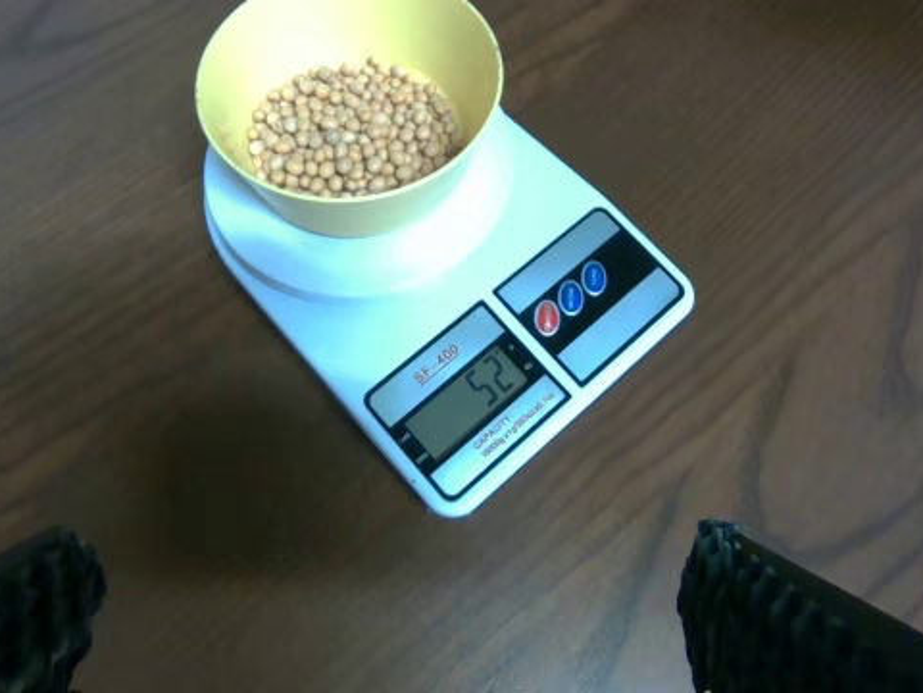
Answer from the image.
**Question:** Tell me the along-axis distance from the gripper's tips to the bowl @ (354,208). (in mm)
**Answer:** About 153 mm

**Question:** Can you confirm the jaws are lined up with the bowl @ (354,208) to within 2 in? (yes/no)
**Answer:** Yes

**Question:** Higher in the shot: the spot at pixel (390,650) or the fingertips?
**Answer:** The fingertips

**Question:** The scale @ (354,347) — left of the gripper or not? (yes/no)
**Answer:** Yes

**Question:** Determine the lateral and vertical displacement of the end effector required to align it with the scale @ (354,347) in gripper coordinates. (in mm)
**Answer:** 16 mm left, then 43 mm down

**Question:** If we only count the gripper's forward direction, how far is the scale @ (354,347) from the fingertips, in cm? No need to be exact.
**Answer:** About 16 cm

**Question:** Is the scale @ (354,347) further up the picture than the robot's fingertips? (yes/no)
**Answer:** Yes

